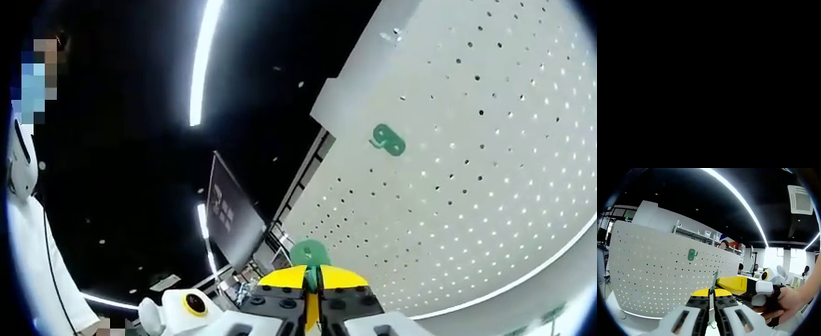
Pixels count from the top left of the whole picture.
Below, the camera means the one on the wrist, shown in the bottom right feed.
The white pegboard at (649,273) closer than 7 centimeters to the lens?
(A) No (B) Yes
A
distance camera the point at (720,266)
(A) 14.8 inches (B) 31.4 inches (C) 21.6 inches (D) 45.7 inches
A
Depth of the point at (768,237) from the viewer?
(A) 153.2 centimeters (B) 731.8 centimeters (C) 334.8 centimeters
C
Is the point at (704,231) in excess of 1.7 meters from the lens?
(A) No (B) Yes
B
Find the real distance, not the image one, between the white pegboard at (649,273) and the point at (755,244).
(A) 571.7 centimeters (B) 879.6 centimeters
A
